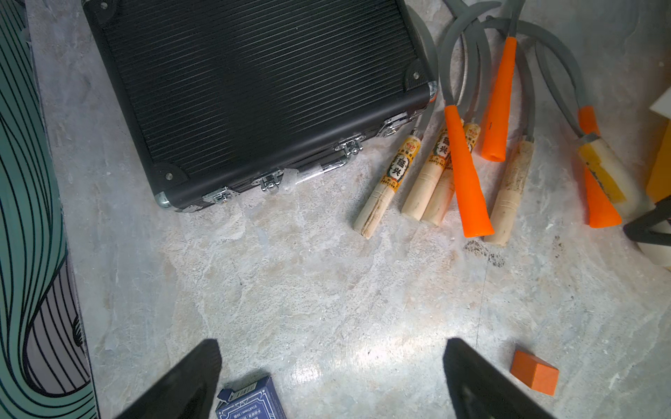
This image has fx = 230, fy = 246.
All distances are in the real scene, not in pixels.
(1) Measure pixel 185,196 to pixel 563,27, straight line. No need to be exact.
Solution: 20 inches
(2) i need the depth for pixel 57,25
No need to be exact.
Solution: 11 inches
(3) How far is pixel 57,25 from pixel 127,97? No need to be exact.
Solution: 7 inches
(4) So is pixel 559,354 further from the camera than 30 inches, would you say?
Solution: nope
